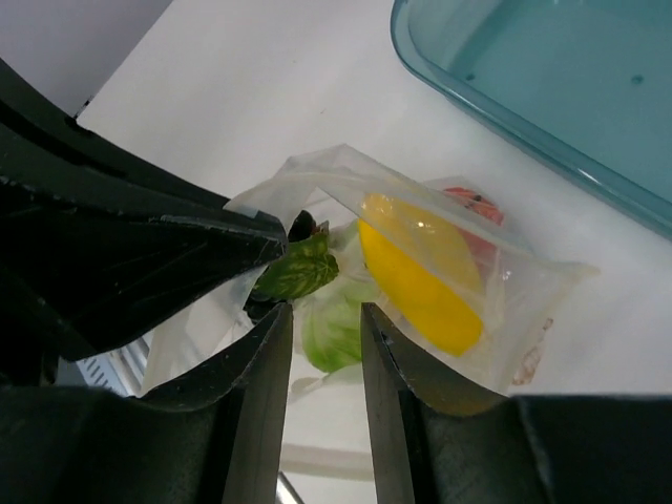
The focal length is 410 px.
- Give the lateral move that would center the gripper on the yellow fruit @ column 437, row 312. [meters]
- 0.065 meters right, roughly.
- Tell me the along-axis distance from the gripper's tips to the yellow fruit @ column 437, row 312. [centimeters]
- 5.2 centimeters more.
